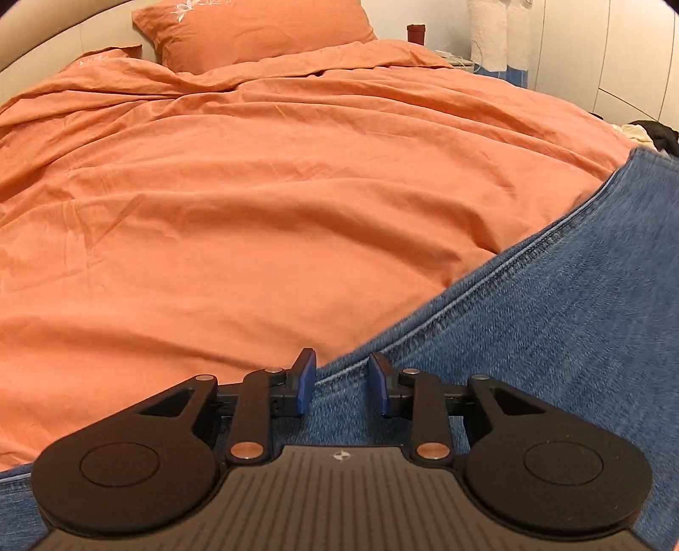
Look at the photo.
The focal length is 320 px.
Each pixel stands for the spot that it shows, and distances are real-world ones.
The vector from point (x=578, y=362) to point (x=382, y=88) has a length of 407 mm.
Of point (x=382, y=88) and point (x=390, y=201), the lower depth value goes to point (x=390, y=201).
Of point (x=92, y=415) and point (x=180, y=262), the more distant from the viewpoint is point (x=180, y=262).
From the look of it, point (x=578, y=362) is 128 mm from the camera.
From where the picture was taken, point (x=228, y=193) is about 214 mm away.
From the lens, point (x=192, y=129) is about 356 mm away.
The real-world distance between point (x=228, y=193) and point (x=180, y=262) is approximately 62 mm.
